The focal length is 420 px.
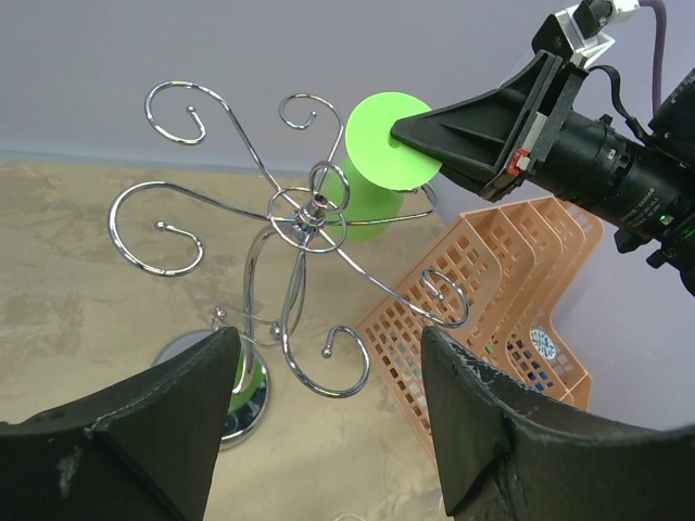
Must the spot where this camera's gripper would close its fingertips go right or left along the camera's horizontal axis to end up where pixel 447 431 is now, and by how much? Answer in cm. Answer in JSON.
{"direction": "right", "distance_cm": 3.3}

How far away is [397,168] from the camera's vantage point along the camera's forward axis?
0.302 meters

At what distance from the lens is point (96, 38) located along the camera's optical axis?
516 millimetres

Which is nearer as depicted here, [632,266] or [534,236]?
[534,236]

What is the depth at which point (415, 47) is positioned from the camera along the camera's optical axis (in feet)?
2.348

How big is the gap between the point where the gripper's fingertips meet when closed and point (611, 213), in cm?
25.7

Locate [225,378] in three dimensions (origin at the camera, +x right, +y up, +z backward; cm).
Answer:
(-3.9, -3.5, -13.0)

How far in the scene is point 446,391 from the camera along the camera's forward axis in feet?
0.359

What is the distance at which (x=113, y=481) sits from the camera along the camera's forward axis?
0.224ft

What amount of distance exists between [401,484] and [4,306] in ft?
1.697

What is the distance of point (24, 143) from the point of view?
0.587 m

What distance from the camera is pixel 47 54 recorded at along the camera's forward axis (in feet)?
1.675

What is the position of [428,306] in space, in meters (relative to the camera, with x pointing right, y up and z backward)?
(0.098, -0.055, -0.549)

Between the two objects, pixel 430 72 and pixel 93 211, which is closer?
pixel 93 211

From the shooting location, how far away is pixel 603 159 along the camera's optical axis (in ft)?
0.939

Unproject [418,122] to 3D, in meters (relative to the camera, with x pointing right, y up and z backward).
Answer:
(0.047, 0.102, -0.304)

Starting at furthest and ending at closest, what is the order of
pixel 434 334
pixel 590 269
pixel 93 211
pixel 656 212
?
pixel 590 269 → pixel 93 211 → pixel 656 212 → pixel 434 334

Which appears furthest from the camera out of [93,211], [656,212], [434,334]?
[93,211]

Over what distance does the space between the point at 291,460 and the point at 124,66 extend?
0.553m

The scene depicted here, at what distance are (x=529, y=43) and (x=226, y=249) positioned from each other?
0.692 m

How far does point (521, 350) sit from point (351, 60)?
0.566m

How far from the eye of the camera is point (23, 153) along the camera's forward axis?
0.581m

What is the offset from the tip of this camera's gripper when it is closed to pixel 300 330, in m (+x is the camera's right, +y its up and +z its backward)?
(-0.069, -0.072, -0.472)

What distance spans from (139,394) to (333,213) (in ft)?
0.781

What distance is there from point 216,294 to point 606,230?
655 mm

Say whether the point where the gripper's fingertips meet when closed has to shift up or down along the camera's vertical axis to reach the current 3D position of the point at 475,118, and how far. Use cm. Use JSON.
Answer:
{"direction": "up", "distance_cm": 12.9}

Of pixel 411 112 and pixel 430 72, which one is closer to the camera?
pixel 411 112
